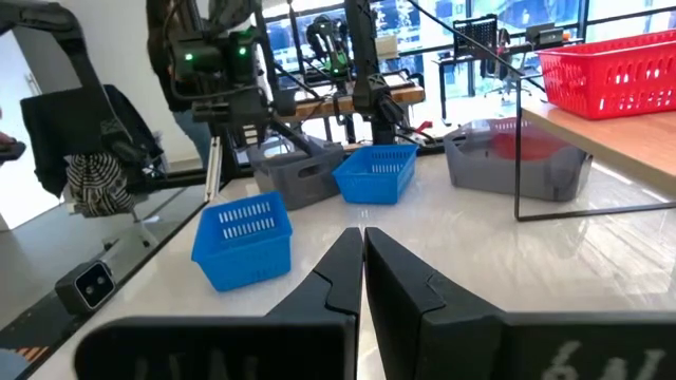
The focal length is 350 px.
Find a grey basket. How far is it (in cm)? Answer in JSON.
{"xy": [292, 173], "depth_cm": 57.0}
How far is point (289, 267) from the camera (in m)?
0.422
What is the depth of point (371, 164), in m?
0.678
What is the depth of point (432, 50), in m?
2.937
